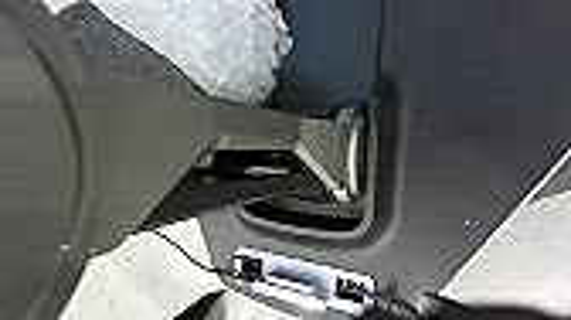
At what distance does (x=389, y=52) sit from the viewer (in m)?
0.368

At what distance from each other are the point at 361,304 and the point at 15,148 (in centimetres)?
41.8

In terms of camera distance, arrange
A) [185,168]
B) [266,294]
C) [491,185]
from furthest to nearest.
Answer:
[266,294], [491,185], [185,168]

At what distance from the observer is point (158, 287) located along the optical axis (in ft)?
3.587

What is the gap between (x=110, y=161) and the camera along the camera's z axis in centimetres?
11.8

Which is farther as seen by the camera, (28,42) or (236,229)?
(236,229)

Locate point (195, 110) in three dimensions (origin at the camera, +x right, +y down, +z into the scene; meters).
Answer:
(-0.048, -0.026, 0.164)

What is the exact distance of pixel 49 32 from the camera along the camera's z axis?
0.313 ft

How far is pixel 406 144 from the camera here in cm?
36.4

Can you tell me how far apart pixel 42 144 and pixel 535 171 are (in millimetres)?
397

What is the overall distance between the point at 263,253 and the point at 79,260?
42.2cm

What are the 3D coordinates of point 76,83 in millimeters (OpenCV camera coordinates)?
(-67, -25, 99)

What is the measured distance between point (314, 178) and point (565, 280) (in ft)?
1.773

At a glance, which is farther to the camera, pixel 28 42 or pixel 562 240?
pixel 562 240

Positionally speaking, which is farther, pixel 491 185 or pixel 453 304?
pixel 491 185

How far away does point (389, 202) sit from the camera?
1.220ft

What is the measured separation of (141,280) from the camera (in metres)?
1.134

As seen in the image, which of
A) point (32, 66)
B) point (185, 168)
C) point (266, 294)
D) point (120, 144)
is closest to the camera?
point (32, 66)

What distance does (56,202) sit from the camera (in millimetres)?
94

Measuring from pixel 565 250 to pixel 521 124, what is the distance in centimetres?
36.5

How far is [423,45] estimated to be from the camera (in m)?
0.357

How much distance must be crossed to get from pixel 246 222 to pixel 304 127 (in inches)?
11.31

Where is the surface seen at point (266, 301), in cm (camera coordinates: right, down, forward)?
(-2.9, 23.1, 50.1)
